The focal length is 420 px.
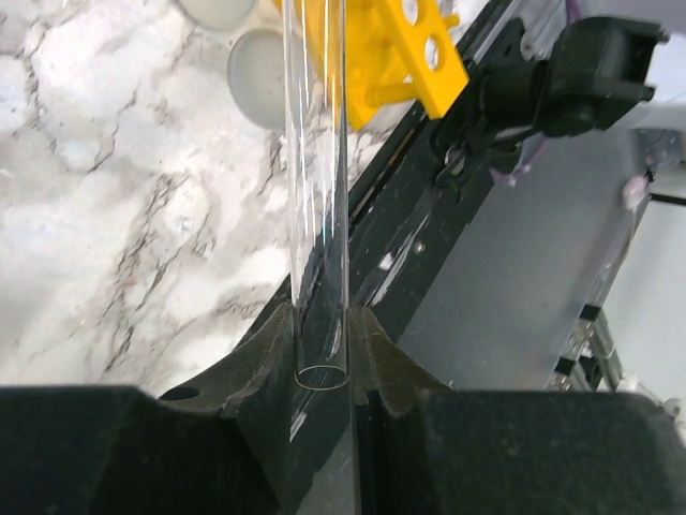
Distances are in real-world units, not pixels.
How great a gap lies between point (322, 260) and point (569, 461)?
9.8 centimetres

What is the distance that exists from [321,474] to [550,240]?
451 mm

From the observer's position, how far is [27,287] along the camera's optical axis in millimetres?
223

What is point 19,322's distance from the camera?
0.735ft

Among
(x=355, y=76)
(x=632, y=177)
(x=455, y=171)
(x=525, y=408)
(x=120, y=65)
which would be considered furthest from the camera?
(x=632, y=177)

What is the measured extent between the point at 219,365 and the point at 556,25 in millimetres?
611

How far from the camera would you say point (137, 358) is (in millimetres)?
267

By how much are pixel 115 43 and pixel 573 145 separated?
596mm

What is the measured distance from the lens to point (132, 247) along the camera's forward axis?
25.4cm

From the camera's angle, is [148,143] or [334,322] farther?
[148,143]

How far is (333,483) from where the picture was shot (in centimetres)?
40.0

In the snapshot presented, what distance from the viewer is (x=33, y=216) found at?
0.722ft

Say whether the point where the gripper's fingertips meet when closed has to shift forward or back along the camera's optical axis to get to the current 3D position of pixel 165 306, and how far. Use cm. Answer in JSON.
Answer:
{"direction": "forward", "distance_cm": 12.4}

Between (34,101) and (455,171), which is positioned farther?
(455,171)

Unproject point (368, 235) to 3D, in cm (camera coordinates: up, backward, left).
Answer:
(2.4, -37.9, -2.0)

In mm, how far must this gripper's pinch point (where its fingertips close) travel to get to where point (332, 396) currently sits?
253

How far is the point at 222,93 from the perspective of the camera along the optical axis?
27.3 centimetres

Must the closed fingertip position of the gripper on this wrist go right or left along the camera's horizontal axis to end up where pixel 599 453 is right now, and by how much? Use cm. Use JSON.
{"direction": "right", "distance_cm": 2.5}

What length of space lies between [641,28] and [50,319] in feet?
1.52

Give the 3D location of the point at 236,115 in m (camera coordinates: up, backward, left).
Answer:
(0.099, -0.281, 0.074)

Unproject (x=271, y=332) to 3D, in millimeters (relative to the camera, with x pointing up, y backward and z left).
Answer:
(-19, -112, 20)

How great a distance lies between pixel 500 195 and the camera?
0.50 metres

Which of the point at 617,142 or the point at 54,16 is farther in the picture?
the point at 617,142

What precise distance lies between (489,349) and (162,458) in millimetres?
557

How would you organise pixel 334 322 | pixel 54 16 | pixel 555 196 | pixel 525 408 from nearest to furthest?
pixel 525 408 < pixel 334 322 < pixel 54 16 < pixel 555 196

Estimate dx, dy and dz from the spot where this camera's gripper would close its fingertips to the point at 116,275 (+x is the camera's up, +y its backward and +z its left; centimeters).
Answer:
(1.1, -10.2, 13.2)

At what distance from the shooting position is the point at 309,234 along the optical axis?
12.3 centimetres
